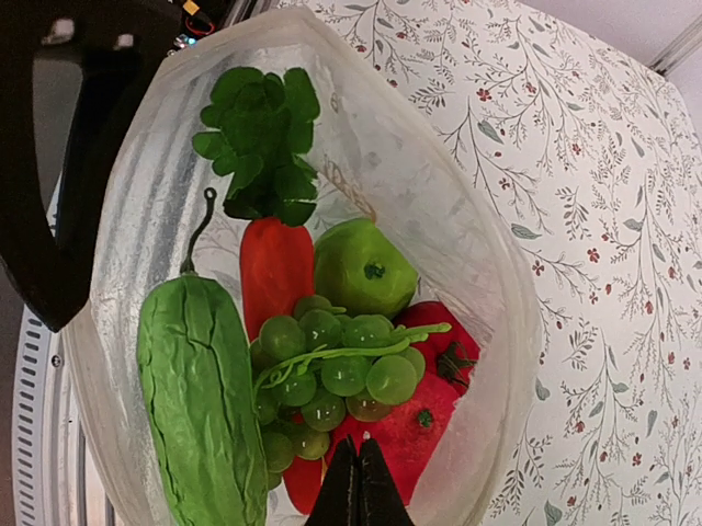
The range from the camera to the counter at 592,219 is 34.5 cm.
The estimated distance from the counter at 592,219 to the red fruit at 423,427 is 32.2 cm.
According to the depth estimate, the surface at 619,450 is 28.5 cm from the camera.
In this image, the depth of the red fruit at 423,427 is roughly 15.1 cm.
